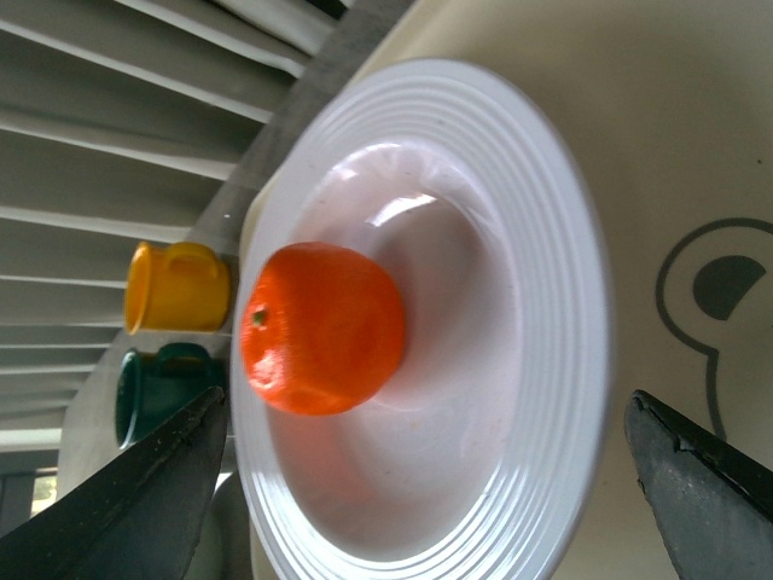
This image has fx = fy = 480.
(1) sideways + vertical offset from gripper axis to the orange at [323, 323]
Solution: left 0.031 metres, then down 0.027 metres
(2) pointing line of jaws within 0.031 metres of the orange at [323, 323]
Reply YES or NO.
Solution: NO
